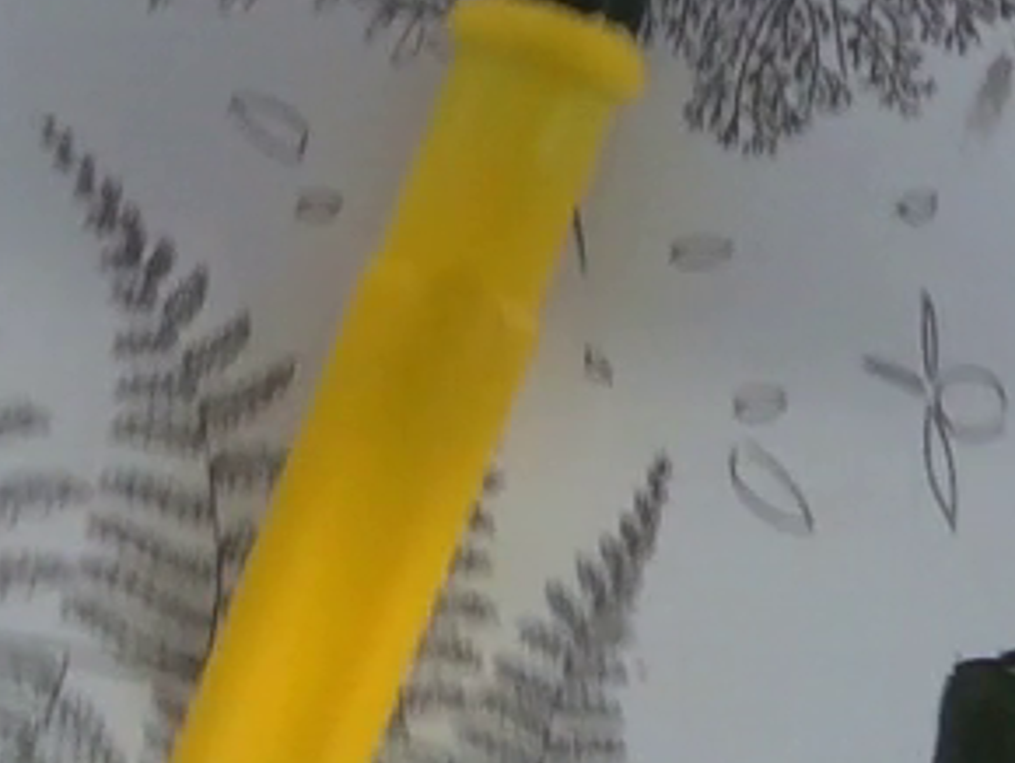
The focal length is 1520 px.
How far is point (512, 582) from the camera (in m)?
0.145
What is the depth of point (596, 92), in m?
0.133
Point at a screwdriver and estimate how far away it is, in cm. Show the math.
Location: (383, 477)
Edge pixels: (440, 96), (596, 158)
Size in the image = sqrt((596 - 440)^2 + (158 - 96)^2) = 168 px
Physical size: about 1.5 cm
Distance = focal length * physical size / size in the image = 1520 * 1.5 / 168 = 13.6 cm
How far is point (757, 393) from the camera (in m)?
0.146
